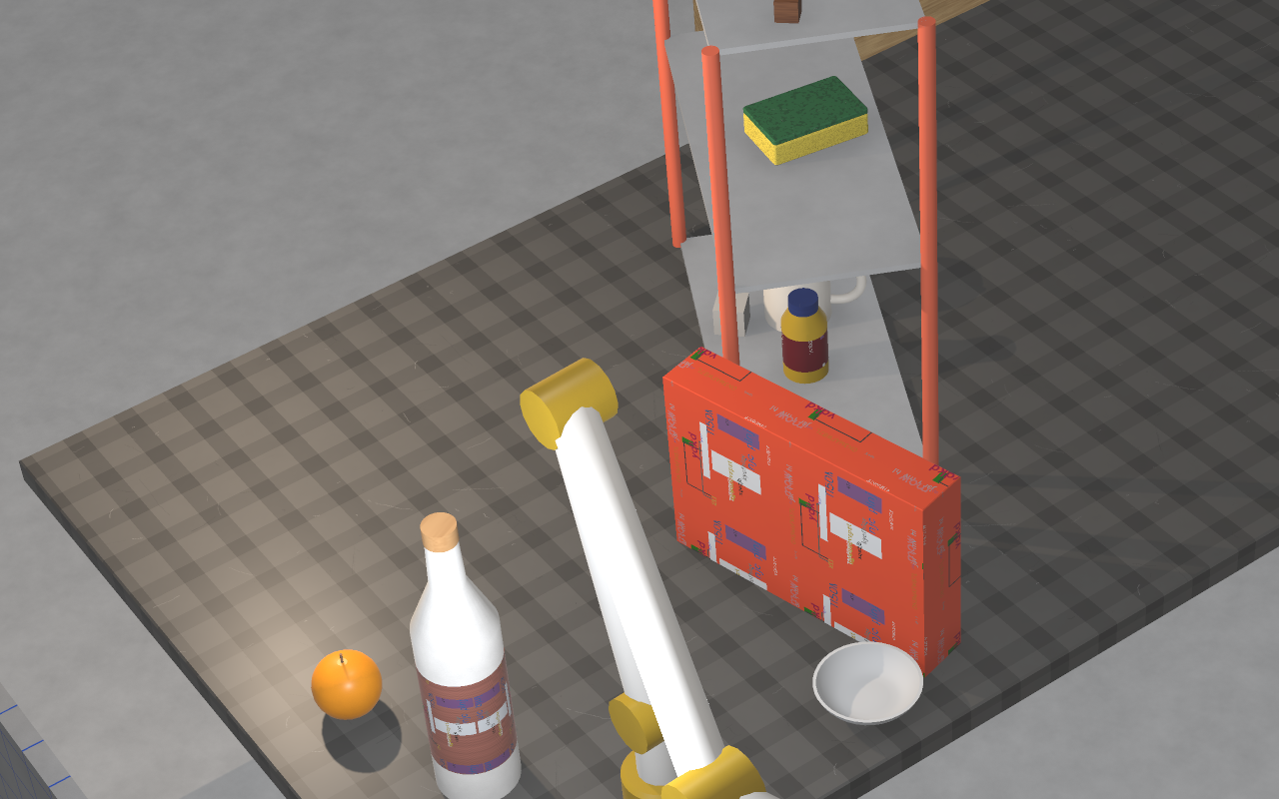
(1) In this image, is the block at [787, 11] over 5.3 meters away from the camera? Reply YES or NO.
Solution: NO
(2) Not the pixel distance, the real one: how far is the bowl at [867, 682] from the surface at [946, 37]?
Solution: That's roughly 1.02 meters.
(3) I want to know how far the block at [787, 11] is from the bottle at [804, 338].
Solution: That's roughly 0.49 meters.
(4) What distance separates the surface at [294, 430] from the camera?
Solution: I'd estimate 2.95 meters.
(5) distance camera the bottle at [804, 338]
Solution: Looks like 2.90 meters.
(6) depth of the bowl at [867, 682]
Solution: It's about 2.63 meters away.
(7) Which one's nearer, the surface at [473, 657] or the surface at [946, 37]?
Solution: Closer: the surface at [473, 657]
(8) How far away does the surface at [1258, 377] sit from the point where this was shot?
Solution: Around 2.90 meters.
